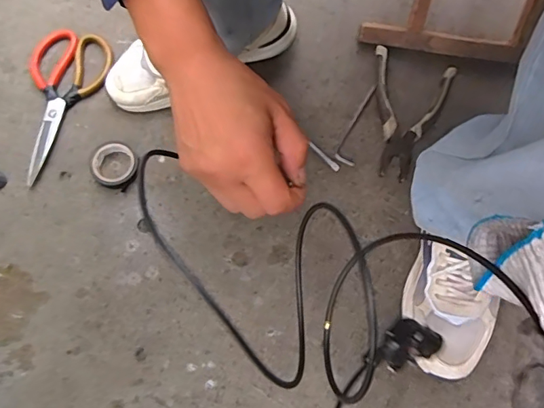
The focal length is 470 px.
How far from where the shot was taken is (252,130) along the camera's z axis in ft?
1.16

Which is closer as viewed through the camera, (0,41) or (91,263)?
(91,263)

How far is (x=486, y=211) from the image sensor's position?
423 millimetres

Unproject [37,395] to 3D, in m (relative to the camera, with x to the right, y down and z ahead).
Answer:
(-0.273, 0.223, 0.548)

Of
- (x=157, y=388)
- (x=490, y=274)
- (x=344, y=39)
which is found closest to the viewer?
(x=490, y=274)

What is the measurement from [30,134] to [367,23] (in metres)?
0.51

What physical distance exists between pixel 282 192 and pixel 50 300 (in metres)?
0.38

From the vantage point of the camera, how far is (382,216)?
2.072 ft

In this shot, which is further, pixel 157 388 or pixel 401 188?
pixel 401 188

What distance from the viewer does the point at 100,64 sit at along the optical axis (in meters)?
0.68

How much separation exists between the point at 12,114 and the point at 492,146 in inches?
23.55

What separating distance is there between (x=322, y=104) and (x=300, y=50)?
9.6cm

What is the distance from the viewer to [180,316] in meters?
0.58

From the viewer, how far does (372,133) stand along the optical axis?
2.196 ft

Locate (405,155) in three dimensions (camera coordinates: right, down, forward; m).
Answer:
(0.183, -0.066, 0.654)

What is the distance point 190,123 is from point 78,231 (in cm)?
32.4

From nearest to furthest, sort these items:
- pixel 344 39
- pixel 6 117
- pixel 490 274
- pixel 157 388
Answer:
pixel 490 274, pixel 157 388, pixel 6 117, pixel 344 39

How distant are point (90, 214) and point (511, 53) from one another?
24.61 inches

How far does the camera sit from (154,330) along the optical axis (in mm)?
575

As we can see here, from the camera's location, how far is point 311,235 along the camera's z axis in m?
0.62

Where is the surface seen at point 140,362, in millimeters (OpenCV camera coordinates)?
(-157, 188, 564)

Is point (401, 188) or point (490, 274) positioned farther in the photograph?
point (401, 188)

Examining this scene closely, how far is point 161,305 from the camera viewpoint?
58.2cm
